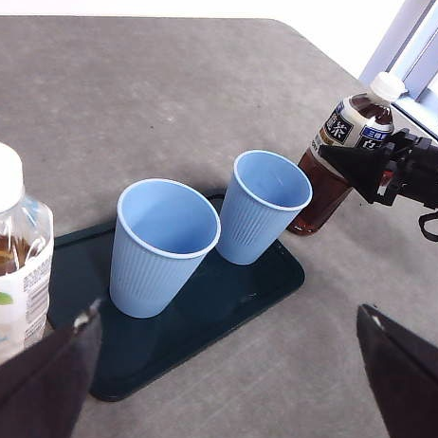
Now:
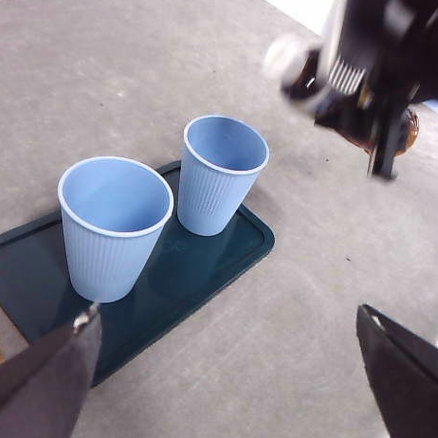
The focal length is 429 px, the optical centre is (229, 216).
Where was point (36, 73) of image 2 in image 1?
[95, 91]
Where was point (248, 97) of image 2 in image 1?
[289, 134]
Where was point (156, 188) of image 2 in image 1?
[205, 214]
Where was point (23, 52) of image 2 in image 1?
[84, 70]
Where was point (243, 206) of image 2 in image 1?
[277, 240]
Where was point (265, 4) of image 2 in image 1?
[312, 47]
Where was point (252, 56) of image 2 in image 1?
[296, 95]
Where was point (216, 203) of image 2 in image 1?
[255, 234]
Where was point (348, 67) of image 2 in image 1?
moved
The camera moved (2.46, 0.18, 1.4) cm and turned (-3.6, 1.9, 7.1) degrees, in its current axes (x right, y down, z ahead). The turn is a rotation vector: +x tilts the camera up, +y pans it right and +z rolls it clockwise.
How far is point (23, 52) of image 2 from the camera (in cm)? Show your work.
Match in image 1: (84, 70)
Lens distortion: small
Corrected for the turn = (84, 70) rotated by (3.6, -1.9, -7.1) degrees = (45, 58)
Shift in x = 45 - 23 = 22 px
Pixels from centre = 45 - 229 = -184 px
Depth = (focal length × move right - pixels from centre × move ahead) / shift = (429 × 2.46 - (-184) × 1.4) / 22 = (1055.34 - (-257.6)) / 22 = 1312.94 / 22 = 59.7 cm
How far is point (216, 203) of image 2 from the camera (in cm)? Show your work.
Match in image 1: (255, 234)
Lens distortion: small
Corrected for the turn = (255, 234) rotated by (3.6, -1.9, -7.1) degrees = (241, 205)
Shift in x = 241 - 216 = 25 px
Pixels from centre = 241 - 229 = 12 px
Depth = (focal length × move right - pixels from centre × move ahead) / shift = (429 × 2.46 - 12 × 1.4) / 25 = (1055.34 - 16.8) / 25 = 1038.54 / 25 = 41.5 cm
